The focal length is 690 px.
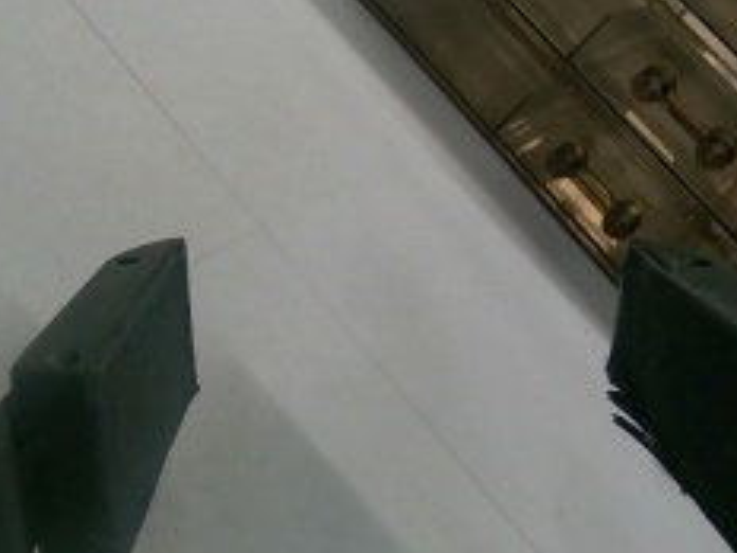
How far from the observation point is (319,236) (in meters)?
0.164

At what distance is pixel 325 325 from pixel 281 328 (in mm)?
11

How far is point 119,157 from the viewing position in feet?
0.471

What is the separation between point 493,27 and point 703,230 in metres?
0.089

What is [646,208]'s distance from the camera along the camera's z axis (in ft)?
0.692

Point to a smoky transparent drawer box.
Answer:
(690, 74)

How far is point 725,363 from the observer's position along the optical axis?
7.8 cm

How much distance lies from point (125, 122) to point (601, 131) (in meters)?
0.139

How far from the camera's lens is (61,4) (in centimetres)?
15.9

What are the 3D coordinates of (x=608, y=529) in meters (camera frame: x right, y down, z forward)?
(0.055, 0.058, 0.163)

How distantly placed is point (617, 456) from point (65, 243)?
5.55 inches

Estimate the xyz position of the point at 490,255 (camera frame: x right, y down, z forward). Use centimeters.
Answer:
(3.5, -0.6, 19.8)

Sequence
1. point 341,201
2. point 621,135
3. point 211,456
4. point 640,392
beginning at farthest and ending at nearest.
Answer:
point 621,135, point 341,201, point 211,456, point 640,392

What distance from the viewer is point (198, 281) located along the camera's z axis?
13.8 centimetres

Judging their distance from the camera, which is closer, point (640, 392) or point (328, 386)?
point (640, 392)

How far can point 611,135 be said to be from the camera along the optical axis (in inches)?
8.23

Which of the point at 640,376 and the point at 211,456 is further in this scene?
the point at 211,456

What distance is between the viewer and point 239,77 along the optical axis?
0.591 ft
